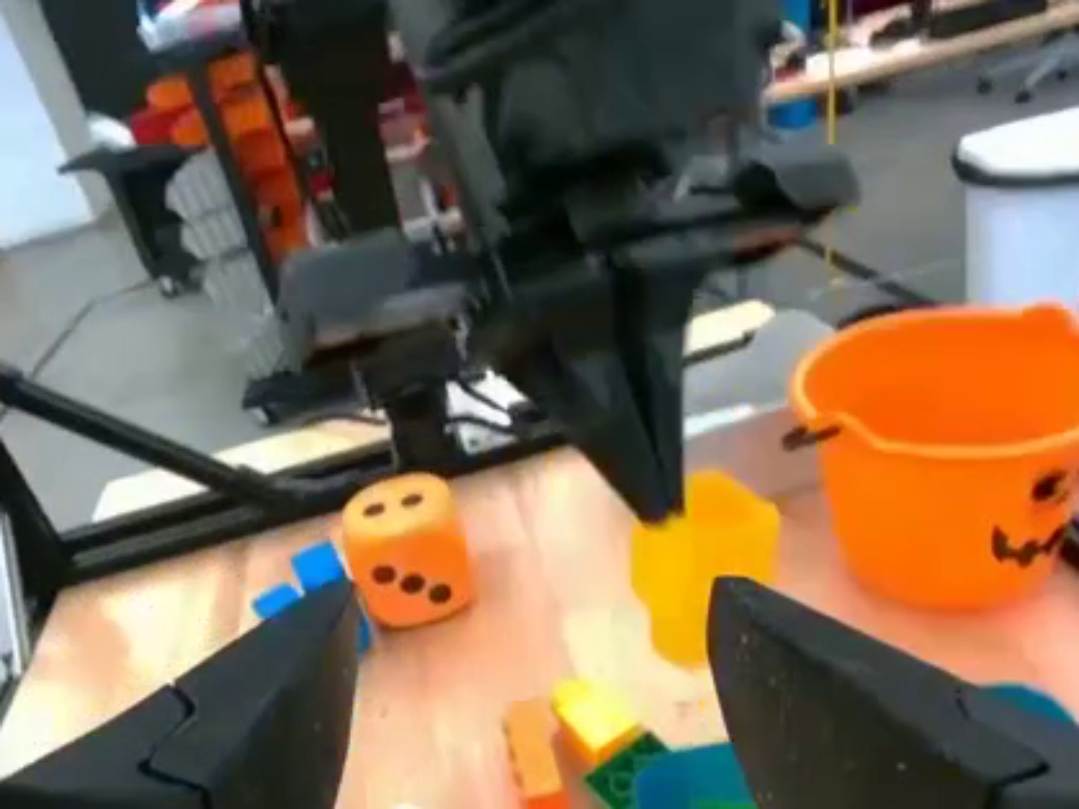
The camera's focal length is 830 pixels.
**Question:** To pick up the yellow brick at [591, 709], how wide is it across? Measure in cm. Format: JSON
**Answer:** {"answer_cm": 3.5}

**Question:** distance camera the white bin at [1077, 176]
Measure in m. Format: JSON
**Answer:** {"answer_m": 1.659}

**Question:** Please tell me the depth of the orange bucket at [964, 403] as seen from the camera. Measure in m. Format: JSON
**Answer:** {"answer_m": 0.516}

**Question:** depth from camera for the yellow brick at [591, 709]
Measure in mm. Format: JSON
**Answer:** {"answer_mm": 453}

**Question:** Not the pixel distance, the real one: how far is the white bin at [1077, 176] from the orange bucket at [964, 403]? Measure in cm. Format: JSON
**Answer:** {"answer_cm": 158.2}

